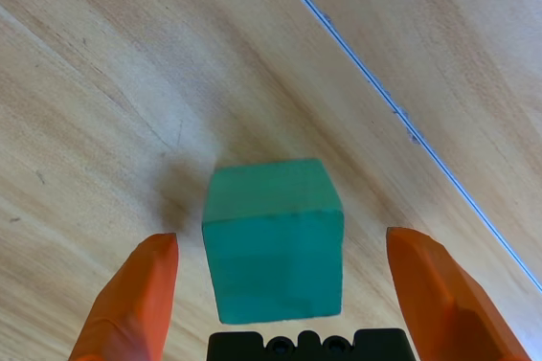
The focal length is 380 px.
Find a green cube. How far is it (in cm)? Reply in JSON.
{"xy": [272, 215], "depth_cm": 10.5}
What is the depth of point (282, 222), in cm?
10.6
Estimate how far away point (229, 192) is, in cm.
12.0
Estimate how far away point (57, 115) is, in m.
0.128
